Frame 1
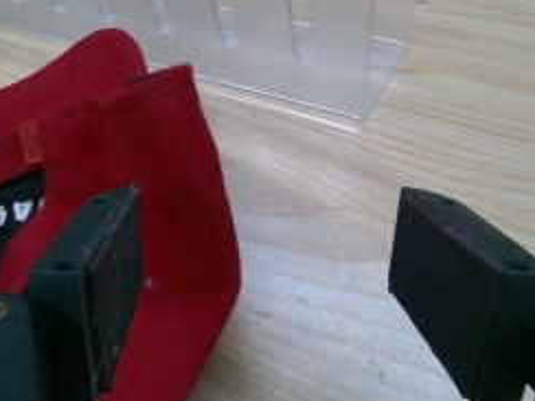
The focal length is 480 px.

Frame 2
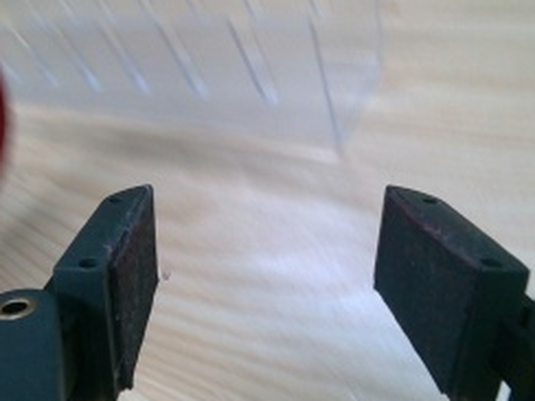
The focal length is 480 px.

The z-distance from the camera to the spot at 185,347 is 19 centimetres.
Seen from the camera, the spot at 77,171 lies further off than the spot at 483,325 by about 19 centimetres.
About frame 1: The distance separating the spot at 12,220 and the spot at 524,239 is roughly 20 centimetres.
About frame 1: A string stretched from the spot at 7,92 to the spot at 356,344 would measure 22 centimetres.
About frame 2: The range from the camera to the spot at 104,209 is 9 centimetres.
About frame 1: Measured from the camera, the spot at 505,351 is 8 centimetres away.
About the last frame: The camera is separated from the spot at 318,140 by 23 centimetres.
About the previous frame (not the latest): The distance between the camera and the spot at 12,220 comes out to 19 centimetres.
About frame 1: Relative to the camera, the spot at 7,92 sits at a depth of 25 centimetres.
